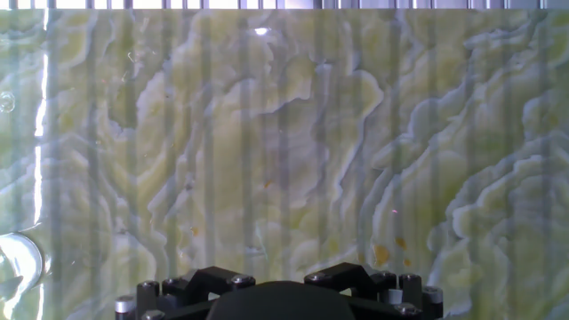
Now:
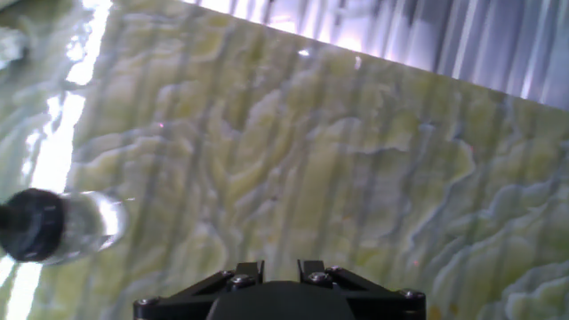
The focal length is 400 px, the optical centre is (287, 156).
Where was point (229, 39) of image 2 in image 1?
[95, 34]
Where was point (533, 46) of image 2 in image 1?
out of view
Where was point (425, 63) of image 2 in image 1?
[307, 2]
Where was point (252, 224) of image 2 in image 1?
[173, 220]
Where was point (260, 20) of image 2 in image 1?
[123, 5]
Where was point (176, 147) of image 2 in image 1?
[70, 164]
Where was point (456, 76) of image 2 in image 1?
[341, 5]
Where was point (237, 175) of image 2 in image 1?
[143, 174]
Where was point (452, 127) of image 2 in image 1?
[348, 60]
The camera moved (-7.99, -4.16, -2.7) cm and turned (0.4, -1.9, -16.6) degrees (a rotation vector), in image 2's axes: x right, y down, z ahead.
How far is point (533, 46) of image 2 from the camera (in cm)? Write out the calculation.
In image 1: out of view, so can't triangulate
Estimated depth ≈ 45.8 cm
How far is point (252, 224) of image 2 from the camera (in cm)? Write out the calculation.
In image 1: (173, 220)
Lens distortion: small
Without the rotation = (173, 220) rotated by (-0.4, 1.9, 16.6) degrees = (173, 189)
Disparity in x = 173 − 252 = -79 px
Pixels from centre = 173 − 287 = -114 px
Depth = (focal length × move right − pixels from centre × move ahead) / disparity = (400 × (-7.99) − (-114) × (-2.7)) / (-79) = (-3196 − 307.8) / (-79) = -3503.8 / (-79) = 44.4 cm
